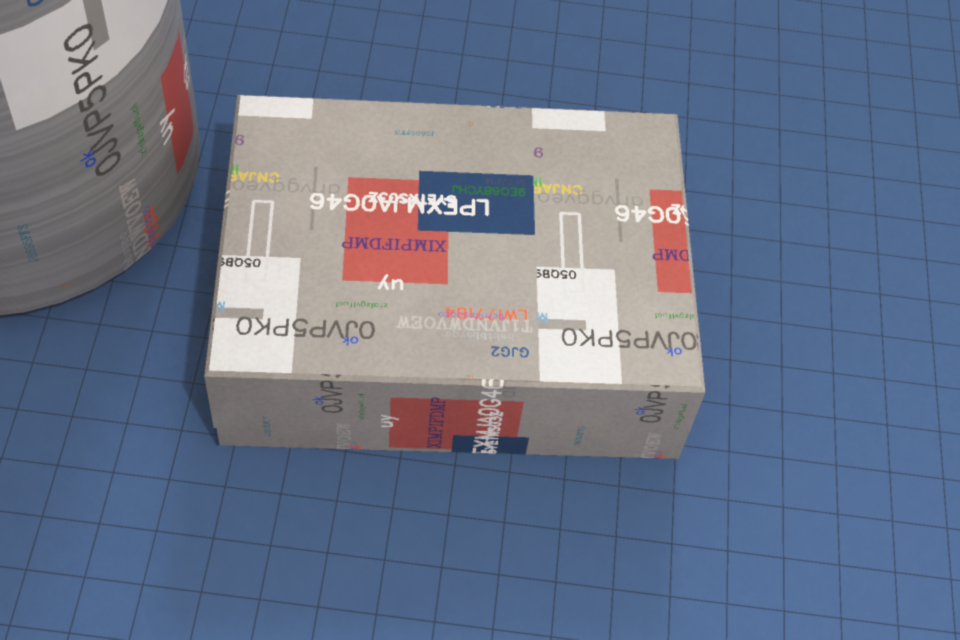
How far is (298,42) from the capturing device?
32.8cm

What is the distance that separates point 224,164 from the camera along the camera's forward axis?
30.7cm

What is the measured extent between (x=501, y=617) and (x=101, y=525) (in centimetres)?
7.4

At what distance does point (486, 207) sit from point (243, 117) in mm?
51

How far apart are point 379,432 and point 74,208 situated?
0.07m

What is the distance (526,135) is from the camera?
0.926ft

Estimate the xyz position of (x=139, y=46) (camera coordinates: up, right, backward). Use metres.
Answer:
(0.047, -0.059, -0.248)

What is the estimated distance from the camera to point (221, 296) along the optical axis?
0.26 m

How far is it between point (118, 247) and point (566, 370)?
0.09 m

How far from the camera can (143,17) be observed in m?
0.24

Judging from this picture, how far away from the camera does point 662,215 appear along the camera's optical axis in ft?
0.90

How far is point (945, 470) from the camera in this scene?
0.28 metres

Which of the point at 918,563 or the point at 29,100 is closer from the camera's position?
the point at 29,100

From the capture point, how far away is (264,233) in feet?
0.87

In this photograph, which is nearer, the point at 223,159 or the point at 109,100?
the point at 109,100

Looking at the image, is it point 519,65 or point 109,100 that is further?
point 519,65

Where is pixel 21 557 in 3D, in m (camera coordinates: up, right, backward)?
(-0.042, -0.082, -0.257)
